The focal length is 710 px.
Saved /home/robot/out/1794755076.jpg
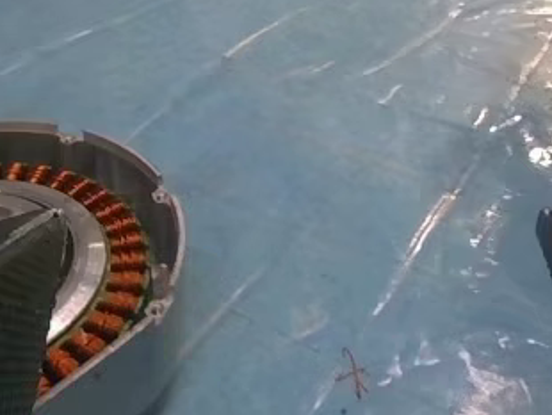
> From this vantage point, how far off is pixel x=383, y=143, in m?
0.240
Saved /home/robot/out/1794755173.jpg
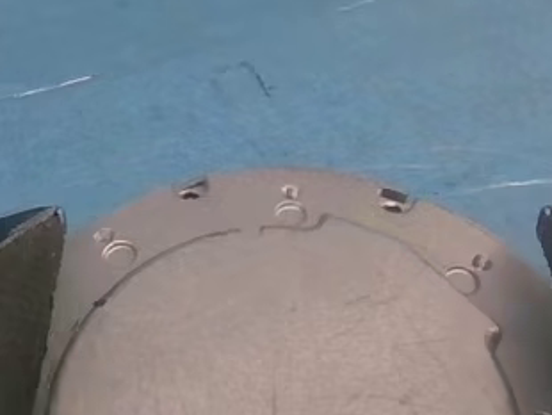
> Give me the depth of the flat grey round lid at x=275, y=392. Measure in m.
0.089
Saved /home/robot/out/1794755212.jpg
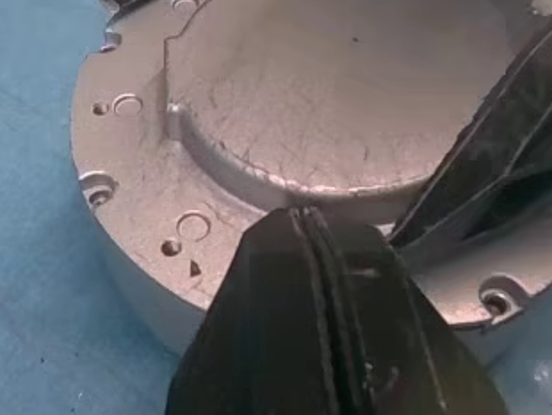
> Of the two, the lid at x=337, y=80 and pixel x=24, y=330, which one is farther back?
pixel x=24, y=330
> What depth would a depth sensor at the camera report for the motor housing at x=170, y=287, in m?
0.102
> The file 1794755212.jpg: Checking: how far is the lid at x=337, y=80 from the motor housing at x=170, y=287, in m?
0.042
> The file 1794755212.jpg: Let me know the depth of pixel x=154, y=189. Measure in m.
0.110
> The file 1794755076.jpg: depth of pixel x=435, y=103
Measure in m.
0.262
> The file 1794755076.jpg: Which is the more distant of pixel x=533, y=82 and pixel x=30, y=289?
pixel x=533, y=82
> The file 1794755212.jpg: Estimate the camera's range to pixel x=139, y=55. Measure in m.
0.126
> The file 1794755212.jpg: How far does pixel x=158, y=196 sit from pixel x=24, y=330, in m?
0.048
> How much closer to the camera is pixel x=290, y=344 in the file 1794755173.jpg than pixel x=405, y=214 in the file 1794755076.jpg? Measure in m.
0.117
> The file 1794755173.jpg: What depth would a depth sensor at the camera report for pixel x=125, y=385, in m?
0.089
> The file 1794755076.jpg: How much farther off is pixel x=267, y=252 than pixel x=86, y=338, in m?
0.063
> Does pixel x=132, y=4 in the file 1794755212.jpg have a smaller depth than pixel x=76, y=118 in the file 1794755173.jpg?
yes
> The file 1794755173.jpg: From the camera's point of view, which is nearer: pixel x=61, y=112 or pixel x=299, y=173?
pixel x=299, y=173
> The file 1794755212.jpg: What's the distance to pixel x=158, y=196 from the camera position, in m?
0.110
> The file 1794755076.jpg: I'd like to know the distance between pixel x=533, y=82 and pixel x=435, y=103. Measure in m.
0.046
